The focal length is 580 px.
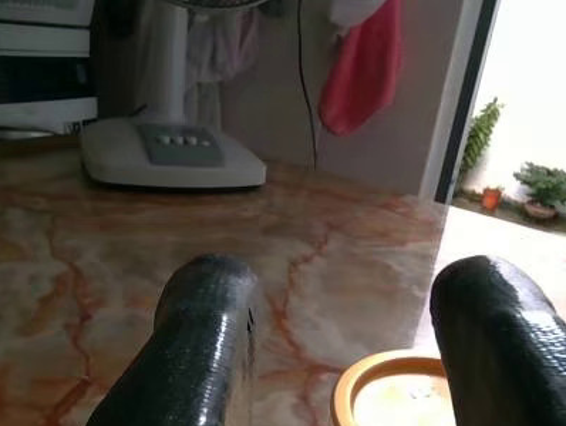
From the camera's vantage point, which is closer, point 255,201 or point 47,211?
point 47,211

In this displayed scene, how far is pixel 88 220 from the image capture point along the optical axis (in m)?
0.63

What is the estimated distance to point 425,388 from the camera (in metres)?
0.31

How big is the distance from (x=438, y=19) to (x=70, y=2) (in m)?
0.68

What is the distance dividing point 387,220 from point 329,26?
0.43 metres

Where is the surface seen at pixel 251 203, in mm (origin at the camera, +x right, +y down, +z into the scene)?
(-41, -12, 762)

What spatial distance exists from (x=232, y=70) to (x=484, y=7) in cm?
48.0

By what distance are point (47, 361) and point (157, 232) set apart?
252 mm

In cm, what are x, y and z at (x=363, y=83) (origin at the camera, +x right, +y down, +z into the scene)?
(14.0, -22.1, 100.9)

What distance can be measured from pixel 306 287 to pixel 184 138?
1.107 feet

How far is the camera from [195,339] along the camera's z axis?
7.3 centimetres

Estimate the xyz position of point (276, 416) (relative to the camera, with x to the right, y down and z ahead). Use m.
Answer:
(-0.004, 0.127, 0.351)

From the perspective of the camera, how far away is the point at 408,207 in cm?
83.7

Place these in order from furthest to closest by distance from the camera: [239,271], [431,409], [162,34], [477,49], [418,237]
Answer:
[477,49] > [162,34] > [418,237] > [431,409] > [239,271]

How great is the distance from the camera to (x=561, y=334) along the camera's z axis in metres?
0.07

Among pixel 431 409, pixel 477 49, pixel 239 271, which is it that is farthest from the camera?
pixel 477 49

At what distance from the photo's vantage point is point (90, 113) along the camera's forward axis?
1213 mm

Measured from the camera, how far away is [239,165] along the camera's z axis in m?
0.79

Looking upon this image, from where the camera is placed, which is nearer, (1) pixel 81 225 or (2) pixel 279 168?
(1) pixel 81 225

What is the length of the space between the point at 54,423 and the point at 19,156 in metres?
0.58

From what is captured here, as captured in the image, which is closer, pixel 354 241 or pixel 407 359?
pixel 407 359

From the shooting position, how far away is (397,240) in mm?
694

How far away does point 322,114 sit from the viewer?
103.1cm
